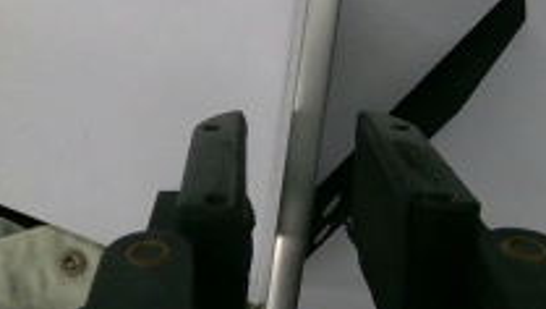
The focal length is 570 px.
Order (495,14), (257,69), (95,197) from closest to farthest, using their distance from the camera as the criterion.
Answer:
(495,14)
(257,69)
(95,197)

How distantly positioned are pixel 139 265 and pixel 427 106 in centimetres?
19.6

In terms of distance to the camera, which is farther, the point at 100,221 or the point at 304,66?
the point at 100,221

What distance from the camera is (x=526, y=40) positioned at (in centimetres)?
23.7

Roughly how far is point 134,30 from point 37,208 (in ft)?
0.362

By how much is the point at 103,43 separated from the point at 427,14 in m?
0.157

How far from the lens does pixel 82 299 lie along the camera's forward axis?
0.369 metres

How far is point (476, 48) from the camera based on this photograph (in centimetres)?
23.4

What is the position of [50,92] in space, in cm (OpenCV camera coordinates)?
(-11.7, -3.2, 29.2)

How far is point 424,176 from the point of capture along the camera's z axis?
0.264ft

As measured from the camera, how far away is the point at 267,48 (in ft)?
0.858

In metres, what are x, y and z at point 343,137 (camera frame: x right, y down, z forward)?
(0.031, -0.008, 0.258)

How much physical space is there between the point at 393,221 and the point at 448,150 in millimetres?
180

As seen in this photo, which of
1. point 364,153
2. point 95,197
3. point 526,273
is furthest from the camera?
point 95,197

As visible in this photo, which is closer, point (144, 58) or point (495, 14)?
point (495, 14)

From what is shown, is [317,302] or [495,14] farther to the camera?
[317,302]

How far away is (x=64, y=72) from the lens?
0.289 metres

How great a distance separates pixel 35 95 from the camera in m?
0.295

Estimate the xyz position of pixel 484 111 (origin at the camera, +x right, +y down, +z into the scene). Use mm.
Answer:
(90, -19, 245)

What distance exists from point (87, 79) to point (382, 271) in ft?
0.776

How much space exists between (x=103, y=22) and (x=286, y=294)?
0.735ft

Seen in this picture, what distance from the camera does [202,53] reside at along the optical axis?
269 mm

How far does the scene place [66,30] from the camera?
0.286 meters
